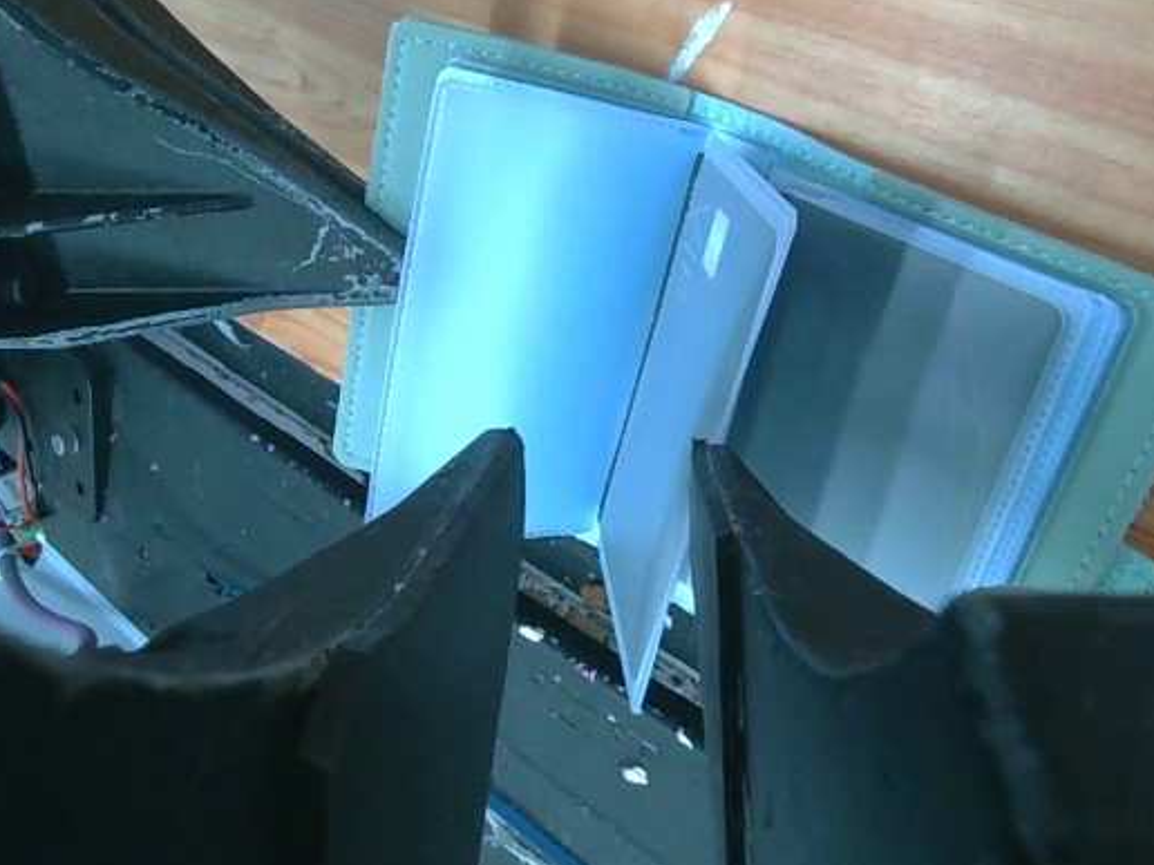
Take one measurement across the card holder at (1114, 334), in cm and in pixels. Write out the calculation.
Physical size ≈ 13.4 cm
Opposite edges: (405, 289), (1103, 573)
Apparent size = √((1103 - 405)² + (573 - 289)²) = 754 px
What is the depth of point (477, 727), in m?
0.110
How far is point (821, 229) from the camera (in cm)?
16.9
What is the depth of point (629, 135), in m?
0.177
